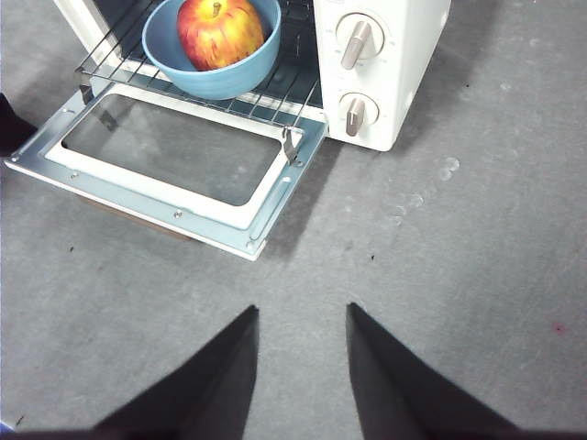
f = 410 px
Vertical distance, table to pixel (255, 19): 13.5 centimeters
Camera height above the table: 35.6 centimeters
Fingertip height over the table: 23.5 centimeters
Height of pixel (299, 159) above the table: 4.2 centimeters
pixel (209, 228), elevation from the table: 4.9 centimeters
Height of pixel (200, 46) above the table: 13.2 centimeters
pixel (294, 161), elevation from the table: 4.2 centimeters
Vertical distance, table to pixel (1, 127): 3.8 centimeters
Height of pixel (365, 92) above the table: 9.9 centimeters
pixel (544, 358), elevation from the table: 0.0 centimeters
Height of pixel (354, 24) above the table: 16.3 centimeters
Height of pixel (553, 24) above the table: 0.0 centimeters
